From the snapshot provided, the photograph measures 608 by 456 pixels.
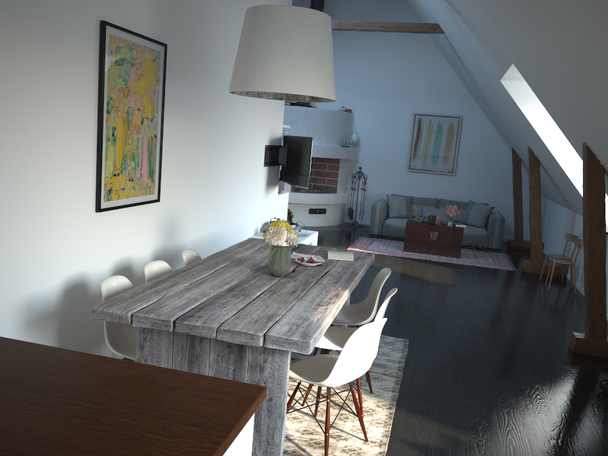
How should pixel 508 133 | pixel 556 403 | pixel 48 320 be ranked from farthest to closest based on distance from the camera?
pixel 508 133, pixel 556 403, pixel 48 320

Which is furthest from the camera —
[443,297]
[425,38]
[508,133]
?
[425,38]

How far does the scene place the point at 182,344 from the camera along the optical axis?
298 cm

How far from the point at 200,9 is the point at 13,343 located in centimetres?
361

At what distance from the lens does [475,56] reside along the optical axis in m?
7.49

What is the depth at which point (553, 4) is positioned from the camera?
11.1 feet

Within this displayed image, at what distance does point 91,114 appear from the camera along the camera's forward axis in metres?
3.50

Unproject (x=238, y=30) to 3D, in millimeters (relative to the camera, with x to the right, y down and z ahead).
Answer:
(-649, -1955, 5652)

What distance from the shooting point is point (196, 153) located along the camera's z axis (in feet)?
16.5

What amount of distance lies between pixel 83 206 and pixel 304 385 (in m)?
1.89

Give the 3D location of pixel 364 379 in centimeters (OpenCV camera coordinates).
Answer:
(44, 111, 414)

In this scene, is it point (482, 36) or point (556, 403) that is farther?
point (482, 36)

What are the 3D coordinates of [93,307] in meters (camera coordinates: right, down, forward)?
(-1.05, 0.40, 2.84)

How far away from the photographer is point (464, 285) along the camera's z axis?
737cm

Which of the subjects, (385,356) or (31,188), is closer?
(31,188)

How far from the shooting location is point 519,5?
4.05 m

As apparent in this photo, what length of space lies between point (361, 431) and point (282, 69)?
2195 millimetres

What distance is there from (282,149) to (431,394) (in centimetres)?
425

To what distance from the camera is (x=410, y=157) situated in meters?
11.8

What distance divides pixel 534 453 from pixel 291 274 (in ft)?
6.00

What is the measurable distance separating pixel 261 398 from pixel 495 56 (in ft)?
18.1

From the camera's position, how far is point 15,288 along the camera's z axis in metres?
3.03

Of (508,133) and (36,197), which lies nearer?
(36,197)
